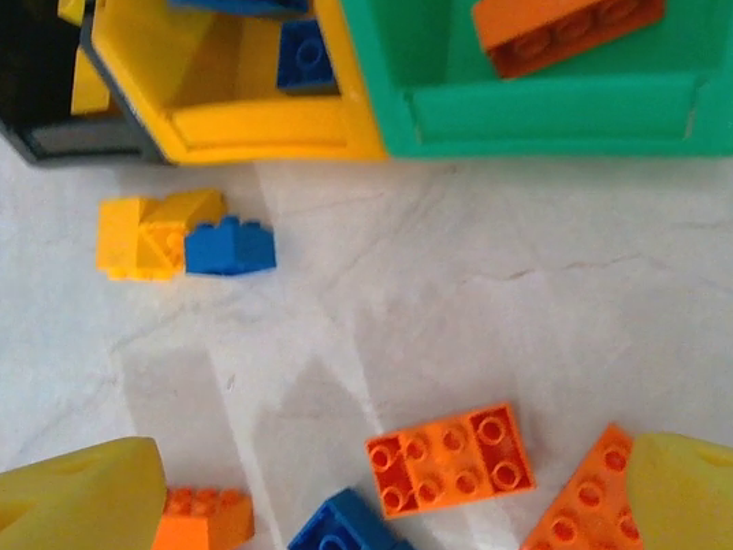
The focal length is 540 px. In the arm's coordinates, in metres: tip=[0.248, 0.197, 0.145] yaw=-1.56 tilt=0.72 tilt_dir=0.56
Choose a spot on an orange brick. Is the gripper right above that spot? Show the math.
Orange brick: at (446, 457)
Where the gripper would land: (534, 391)
Gap right in the picture: about -0.031 m
Gap up in the picture: about -0.024 m
Picture right, in the arm's axes = (cos(yaw), sin(yaw)) = (cos(-1.56), sin(-1.56)) = (0.011, -1.000)
Picture up, in the arm's axes = (-sin(yaw), cos(yaw)) = (1.000, 0.011)
Move = gap right * picture right + gap up * picture up = -0.031 * (0.011, -1.000) + (-0.024) * (1.000, 0.011) = (-0.024, 0.031) m
New position = tip + move = (0.248, 0.197) + (-0.024, 0.031) = (0.224, 0.228) m
Distance to move = sqrt((-0.024)^2 + 0.031^2) = 0.039 m
Lined up (within 0.02 m)? 0.039 >= 0.02, so no
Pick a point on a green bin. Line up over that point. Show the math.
Green bin: at (569, 115)
Where the gripper would land: (534, 391)
Gap right in the picture: about 0.024 m
Gap up in the picture: about 0.094 m
Picture right, in the arm's axes = (cos(yaw), sin(yaw)) = (cos(-1.56), sin(-1.56)) = (0.011, -1.000)
Picture up, in the arm's axes = (-sin(yaw), cos(yaw)) = (1.000, 0.011)
Move = gap right * picture right + gap up * picture up = 0.024 * (0.011, -1.000) + 0.094 * (1.000, 0.011) = (0.094, -0.023) m
New position = tip + move = (0.248, 0.197) + (0.094, -0.023) = (0.342, 0.174) m
Distance to move = sqrt(0.094^2 + (-0.023)^2) = 0.097 m
Already lined up (within 0.02 m)? 0.097 >= 0.02, so no
